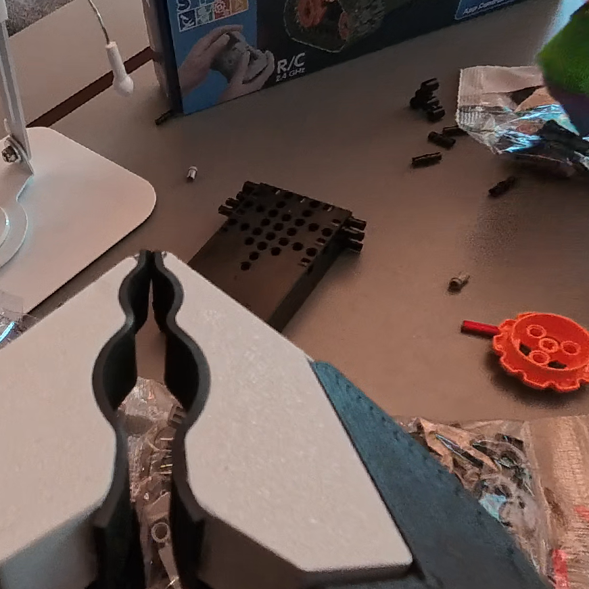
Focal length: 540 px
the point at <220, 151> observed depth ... 0.386 meters.
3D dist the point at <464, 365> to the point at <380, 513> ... 0.213 meters.
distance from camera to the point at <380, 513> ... 0.073 meters.
